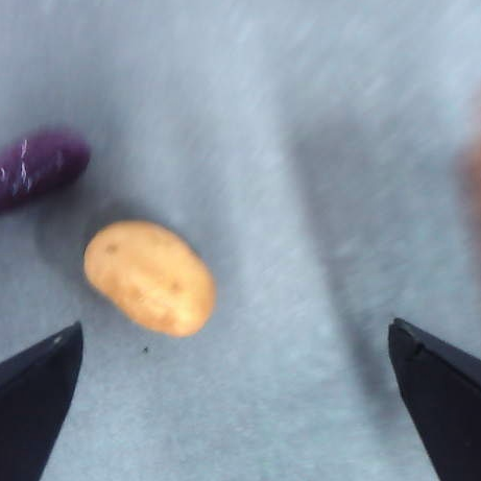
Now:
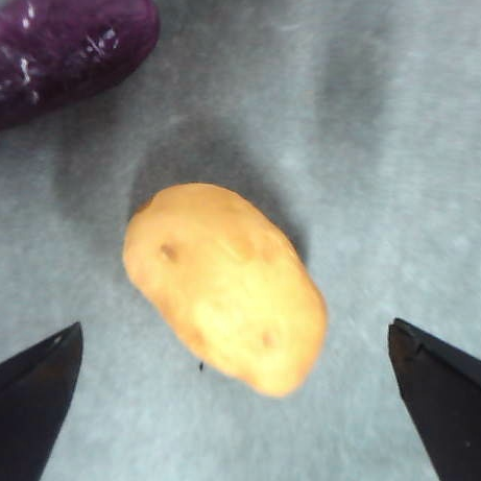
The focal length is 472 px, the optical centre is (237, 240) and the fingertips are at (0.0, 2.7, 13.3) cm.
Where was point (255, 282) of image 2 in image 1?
[163, 253]
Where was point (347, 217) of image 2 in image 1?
[222, 245]
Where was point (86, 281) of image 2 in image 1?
[61, 299]
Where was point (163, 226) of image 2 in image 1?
[107, 238]
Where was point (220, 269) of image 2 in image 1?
[143, 250]
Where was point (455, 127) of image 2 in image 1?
[270, 192]
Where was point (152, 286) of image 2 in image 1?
[105, 271]
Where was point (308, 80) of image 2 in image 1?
[178, 176]
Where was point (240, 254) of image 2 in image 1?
[153, 241]
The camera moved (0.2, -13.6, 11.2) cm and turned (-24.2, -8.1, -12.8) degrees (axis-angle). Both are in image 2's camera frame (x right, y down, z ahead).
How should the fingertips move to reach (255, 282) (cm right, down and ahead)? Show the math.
In image 1: (163, 253)
Lens distortion: small
Without the rotation = (163, 253) rotated by (24.2, 8.1, 12.8) degrees = (250, 35)
Shift in y = 35 - 282 = -247 px
Pixels from centre = 35 - 240 = -205 px
Depth = (focal length * move down - pixels from centre * move ahead) / shift = (472 * (-13.6) - (-205) * 11.2) / (-247) = (-6419.2 - (-2296)) / (-247) = -4123.2 / (-247) = 16.7 cm
Right of the camera = (x - centre x) * depth / focal length = (255 - 237) * 16.7 / 472 = 0.6 cm
Down from the camera = (y - centre y) * depth / focal length = (282 - 240) * 16.7 / 472 = 1.5 cm
From the fingertips = (right, down, depth) - fingertips = (0.6, 1.5, 16.7) - (0.0, 2.7, 13.3) = (0.6, -1.2, 3.4) cm
Between the fingers? no
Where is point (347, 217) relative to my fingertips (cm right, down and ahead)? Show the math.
In image 1: (222, 245)
Lens distortion: small
Without the rotation = (222, 245) rotated by (24.2, 8.1, 12.8) degrees = (314, 39)
Shift in y = 39 - 217 = -178 px
Pixels from centre = 39 - 240 = -201 px
Depth = (focal length * move down - pixels from centre * move ahead) / shift = (472 * (-13.6) - (-201) * 11.2) / (-178) = (-6419.2 - (-2251.2)) / (-178) = -4168 / (-178) = 23.4 cm
Right of the camera = (x - centre x) * depth / focal length = (347 - 237) * 23.4 / 472 = 5.5 cm
Down from the camera = (y - centre y) * depth / focal length = (217 - 240) * 23.4 / 472 = -1.1 cm
From the fingertips = (right, down, depth) - fingertips = (5.5, -1.1, 23.4) - (0.0, 2.7, 13.3) = (5.5, -3.8, 10.1) cm
Between the fingers? no
